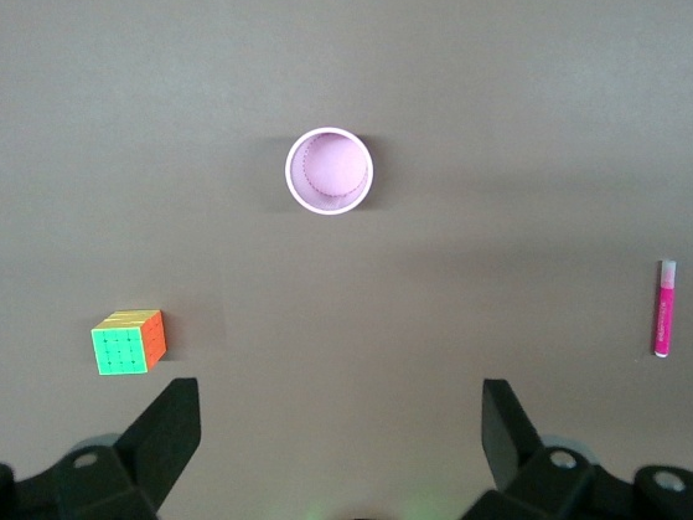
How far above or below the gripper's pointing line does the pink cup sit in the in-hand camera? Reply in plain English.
In the tool frame, the up-or-down offset from the tool line to the pink cup is 10.3 centimetres up.
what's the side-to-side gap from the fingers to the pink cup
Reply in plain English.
The left-right offset of the pink cup with respect to the end effector is 4.3 centimetres left.
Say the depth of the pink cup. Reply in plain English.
From where the picture was taken, the pink cup is about 57.9 centimetres away.
